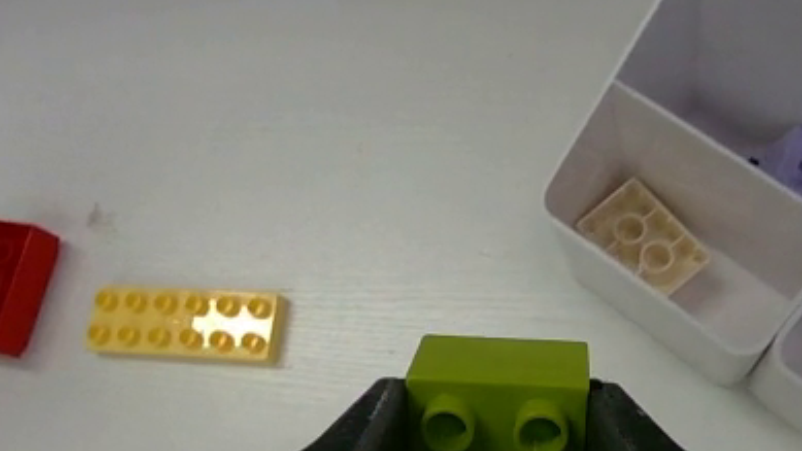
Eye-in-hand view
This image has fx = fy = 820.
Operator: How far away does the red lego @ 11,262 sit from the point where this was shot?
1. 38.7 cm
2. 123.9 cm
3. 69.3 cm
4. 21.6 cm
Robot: 1
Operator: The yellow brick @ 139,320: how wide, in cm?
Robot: 3.1 cm
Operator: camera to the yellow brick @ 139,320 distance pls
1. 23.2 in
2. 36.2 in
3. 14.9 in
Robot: 3
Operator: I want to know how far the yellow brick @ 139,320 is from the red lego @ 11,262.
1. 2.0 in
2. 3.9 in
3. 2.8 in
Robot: 3
